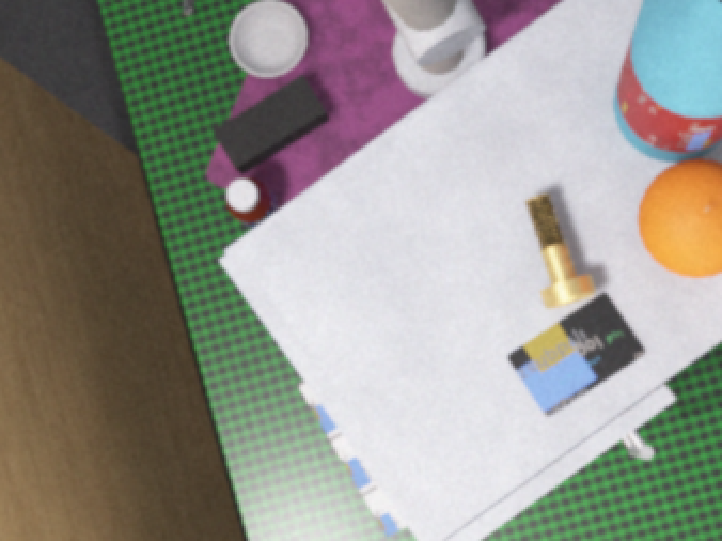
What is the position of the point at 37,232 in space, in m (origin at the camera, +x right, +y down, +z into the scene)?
(-0.378, -0.045, 1.701)

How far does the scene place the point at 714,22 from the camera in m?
0.789

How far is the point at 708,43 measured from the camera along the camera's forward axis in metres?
0.803

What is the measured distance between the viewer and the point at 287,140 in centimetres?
154.6

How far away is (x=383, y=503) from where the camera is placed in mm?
1477

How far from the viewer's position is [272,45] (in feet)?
5.190

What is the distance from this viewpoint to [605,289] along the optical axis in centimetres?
105.5

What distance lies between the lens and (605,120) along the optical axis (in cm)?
106.8

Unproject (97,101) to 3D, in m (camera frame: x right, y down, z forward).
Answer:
(-0.440, -0.281, 2.437)

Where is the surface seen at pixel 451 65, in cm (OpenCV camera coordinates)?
(9.3, -21.0, 150.5)

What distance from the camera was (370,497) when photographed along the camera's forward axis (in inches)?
58.23

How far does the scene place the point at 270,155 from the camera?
1.563 metres
